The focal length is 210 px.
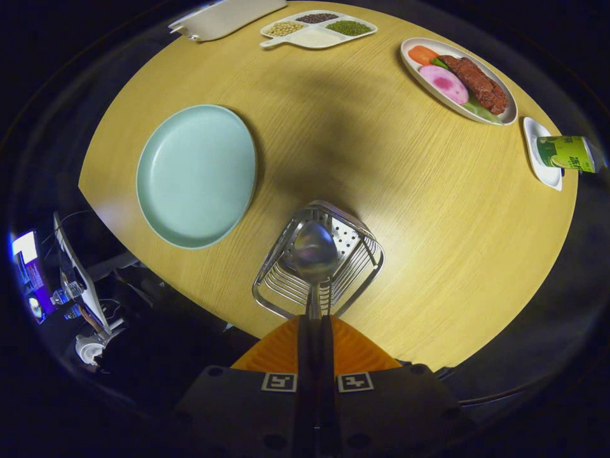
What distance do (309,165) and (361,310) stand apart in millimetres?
229

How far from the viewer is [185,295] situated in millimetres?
316

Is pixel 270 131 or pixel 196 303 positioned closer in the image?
pixel 270 131

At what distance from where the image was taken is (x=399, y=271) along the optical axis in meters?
0.238

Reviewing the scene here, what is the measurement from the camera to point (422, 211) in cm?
21.7

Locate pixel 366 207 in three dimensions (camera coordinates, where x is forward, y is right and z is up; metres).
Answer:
(0.229, 0.070, 0.029)

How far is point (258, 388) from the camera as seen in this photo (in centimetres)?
5.2

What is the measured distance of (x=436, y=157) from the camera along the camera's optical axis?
20.0 centimetres

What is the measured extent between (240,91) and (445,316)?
19.13 inches

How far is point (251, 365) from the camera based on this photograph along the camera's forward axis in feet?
0.247

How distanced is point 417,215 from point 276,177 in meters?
0.175

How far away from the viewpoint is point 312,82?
0.203m

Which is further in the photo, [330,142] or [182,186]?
[182,186]

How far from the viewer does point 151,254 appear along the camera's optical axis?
307mm

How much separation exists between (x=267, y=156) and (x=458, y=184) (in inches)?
9.38

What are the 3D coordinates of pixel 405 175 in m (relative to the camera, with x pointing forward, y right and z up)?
(0.213, 0.114, 0.071)

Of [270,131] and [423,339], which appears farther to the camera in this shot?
[423,339]

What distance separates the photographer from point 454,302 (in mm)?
233

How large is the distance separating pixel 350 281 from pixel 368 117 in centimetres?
23.3

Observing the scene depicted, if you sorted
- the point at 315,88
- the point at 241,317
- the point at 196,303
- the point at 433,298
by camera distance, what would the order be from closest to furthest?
the point at 315,88, the point at 433,298, the point at 241,317, the point at 196,303

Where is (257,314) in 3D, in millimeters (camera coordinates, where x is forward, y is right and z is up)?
(291, -76, -150)

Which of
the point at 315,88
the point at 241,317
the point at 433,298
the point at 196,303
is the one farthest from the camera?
the point at 196,303

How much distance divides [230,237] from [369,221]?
178 millimetres
